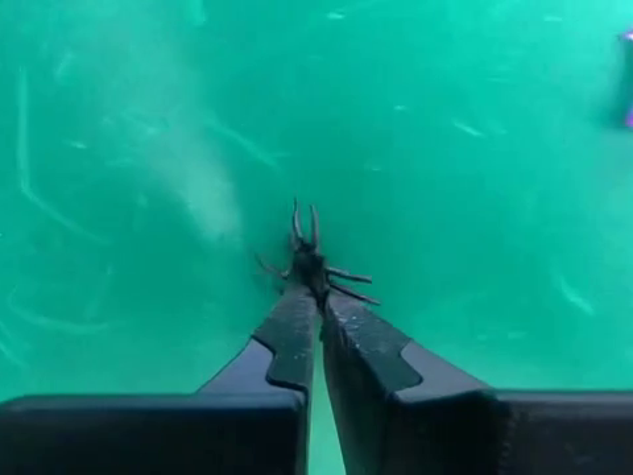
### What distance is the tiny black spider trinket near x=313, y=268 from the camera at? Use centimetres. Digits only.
11.1

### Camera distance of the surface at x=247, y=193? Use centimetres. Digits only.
10.9

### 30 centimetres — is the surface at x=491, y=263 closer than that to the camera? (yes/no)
yes

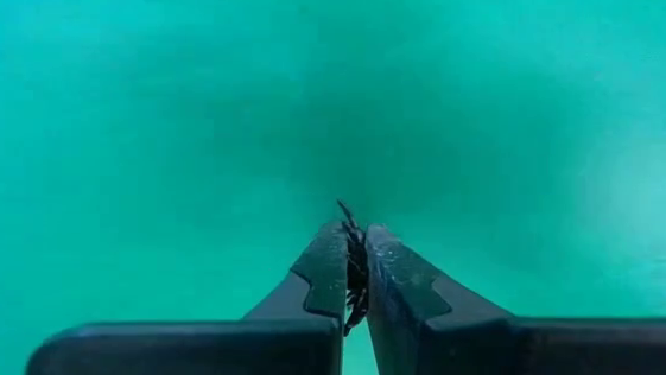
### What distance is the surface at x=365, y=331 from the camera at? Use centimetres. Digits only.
13.4

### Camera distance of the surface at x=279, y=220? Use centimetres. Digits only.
11.9

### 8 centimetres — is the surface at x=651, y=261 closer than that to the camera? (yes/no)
no

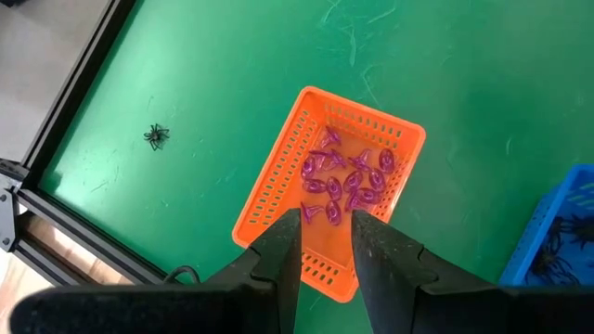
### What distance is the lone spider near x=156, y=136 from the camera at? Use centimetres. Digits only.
36.7

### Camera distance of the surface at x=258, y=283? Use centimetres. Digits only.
5.7

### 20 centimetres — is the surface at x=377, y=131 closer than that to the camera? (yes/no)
no

